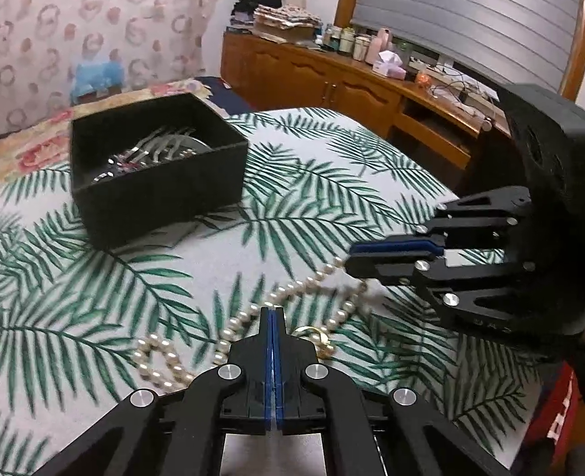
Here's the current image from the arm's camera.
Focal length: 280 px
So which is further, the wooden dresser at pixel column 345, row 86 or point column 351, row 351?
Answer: The more distant is the wooden dresser at pixel column 345, row 86.
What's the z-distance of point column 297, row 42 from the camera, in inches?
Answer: Close to 55.5 inches.
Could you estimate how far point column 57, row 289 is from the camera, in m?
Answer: That's 0.137 metres.
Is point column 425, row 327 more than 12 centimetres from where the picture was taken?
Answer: Yes.
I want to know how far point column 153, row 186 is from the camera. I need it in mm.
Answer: It's 164 millimetres away.
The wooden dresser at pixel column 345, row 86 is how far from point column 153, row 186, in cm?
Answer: It's about 133.3 centimetres.
